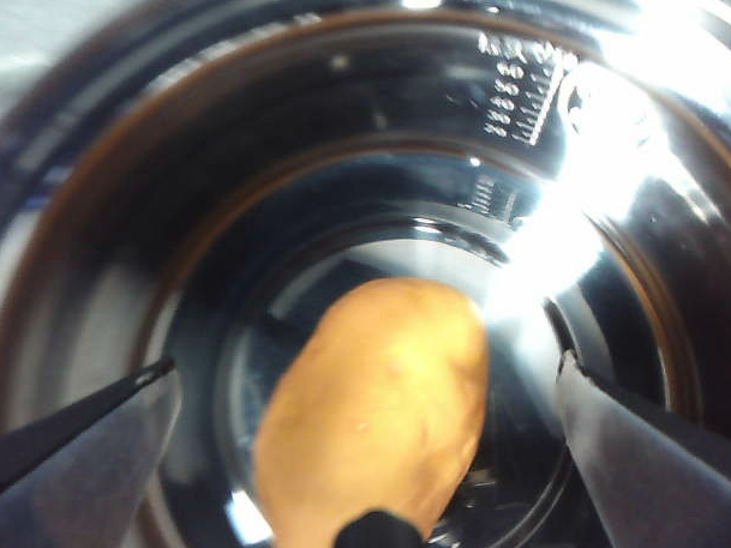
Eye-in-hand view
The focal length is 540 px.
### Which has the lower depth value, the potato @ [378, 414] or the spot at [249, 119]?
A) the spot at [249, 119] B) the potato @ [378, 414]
B) the potato @ [378, 414]

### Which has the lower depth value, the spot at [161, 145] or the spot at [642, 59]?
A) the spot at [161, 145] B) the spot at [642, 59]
B) the spot at [642, 59]

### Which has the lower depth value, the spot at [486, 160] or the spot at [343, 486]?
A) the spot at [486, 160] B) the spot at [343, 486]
B) the spot at [343, 486]

